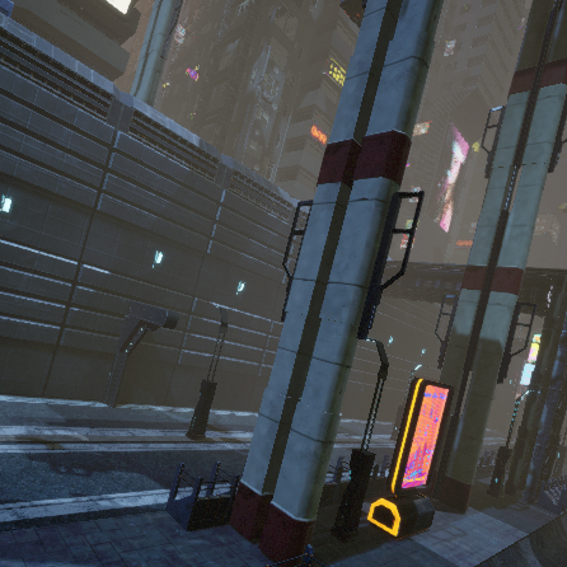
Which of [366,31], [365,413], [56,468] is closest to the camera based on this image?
[56,468]

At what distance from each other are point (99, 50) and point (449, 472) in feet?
106

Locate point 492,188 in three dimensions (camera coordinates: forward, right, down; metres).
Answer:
(19.13, 9.16, -4.08)

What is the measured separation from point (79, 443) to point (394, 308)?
28305 millimetres

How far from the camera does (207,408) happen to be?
1636cm

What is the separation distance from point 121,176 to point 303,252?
446 inches

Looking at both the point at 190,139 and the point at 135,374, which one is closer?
the point at 135,374

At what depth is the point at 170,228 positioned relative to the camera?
65.1 feet

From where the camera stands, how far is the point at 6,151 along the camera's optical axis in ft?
49.2

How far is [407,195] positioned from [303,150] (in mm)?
32060

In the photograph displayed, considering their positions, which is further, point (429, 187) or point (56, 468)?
point (429, 187)

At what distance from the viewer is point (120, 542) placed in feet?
25.9

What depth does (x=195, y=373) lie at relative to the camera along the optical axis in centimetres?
2174

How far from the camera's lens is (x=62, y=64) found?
1652cm

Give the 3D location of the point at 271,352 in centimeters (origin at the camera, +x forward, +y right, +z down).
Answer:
(2549, -82, 446)

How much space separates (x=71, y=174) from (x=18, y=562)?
14231 mm

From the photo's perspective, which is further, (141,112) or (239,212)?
(239,212)

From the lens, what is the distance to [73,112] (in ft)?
53.8

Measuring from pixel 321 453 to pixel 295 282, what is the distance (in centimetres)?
419

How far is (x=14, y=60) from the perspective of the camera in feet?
50.1

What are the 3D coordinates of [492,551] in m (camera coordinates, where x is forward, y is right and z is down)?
(13.12, 6.83, 8.81)

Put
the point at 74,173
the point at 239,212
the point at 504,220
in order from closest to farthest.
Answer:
1. the point at 74,173
2. the point at 504,220
3. the point at 239,212

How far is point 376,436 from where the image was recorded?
92.5 feet
